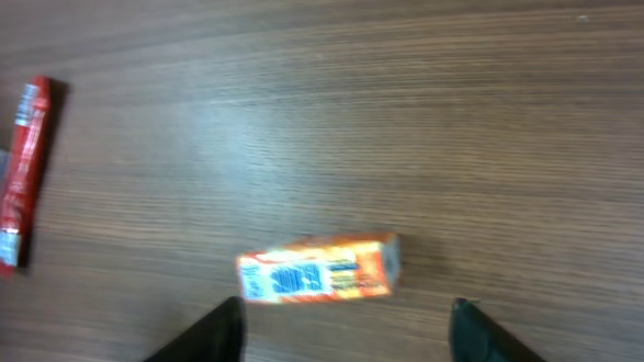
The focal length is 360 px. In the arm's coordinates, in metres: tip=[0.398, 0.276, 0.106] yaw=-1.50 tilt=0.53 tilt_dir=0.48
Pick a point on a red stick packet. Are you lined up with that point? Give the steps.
Red stick packet: pixel (20, 193)
Going straight down, the gripper lands at: (380, 271)
Gap right in the picture ~ -0.282 m
Gap up in the picture ~ 0.036 m
Picture right, in the arm's axes = (cos(yaw), sin(yaw)) = (cos(-1.50), sin(-1.50)) = (0.071, -0.997)
Picture up, in the arm's axes = (-sin(yaw), cos(yaw)) = (0.997, 0.071)
Move = gap right * picture right + gap up * picture up = -0.282 * (0.071, -0.997) + 0.036 * (0.997, 0.071) = (0.016, 0.284) m
Goal = tip + move = (0.398, 0.276) + (0.016, 0.284) = (0.414, 0.560) m
Length of the move = sqrt(0.016**2 + 0.284**2) = 0.284 m
Lined up (within 0.02 m)? 0.284 >= 0.02, so no
